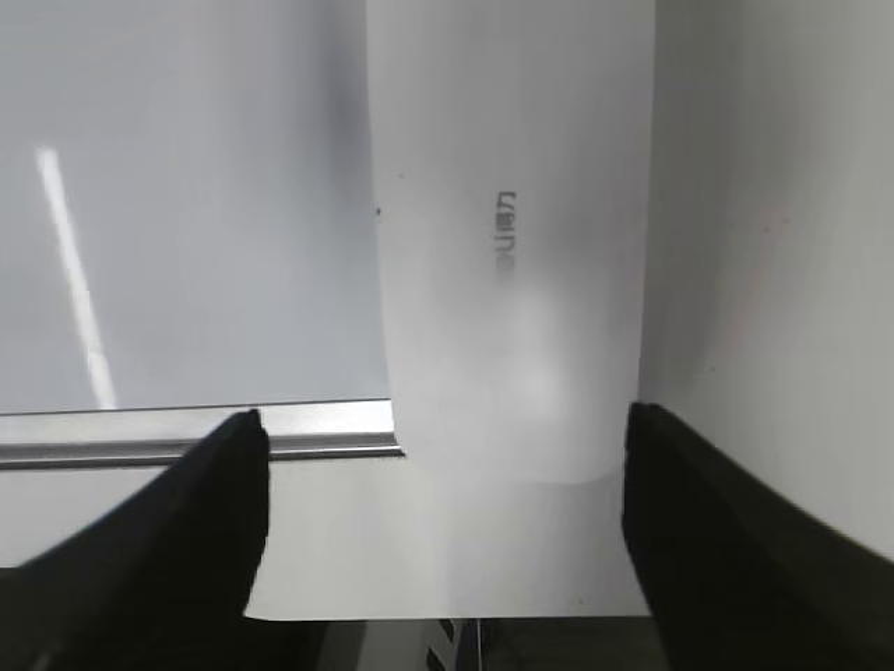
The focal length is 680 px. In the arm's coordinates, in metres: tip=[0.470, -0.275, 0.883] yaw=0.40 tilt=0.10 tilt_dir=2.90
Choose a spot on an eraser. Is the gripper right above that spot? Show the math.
Eraser: pixel (510, 252)
Where the gripper would land: (455, 346)
Gap right in the picture ~ 0.012 m
Gap up in the picture ~ 0.023 m
Picture right, in the arm's axes = (cos(yaw), sin(yaw)) = (cos(0.40), sin(0.40)) = (0.921, 0.389)
Picture up, in the arm's axes = (-sin(yaw), cos(yaw)) = (-0.389, 0.921)
Move = gap right * picture right + gap up * picture up = 0.012 * (0.921, 0.389) + 0.023 * (-0.389, 0.921) = (0.002, 0.026) m
New position = tip + move = (0.470, -0.275) + (0.002, 0.026) = (0.472, -0.249) m
Distance to move = sqrt(0.002**2 + 0.026**2) = 0.026 m
Lined up (within 0.02 m)? 0.026 >= 0.02, so no
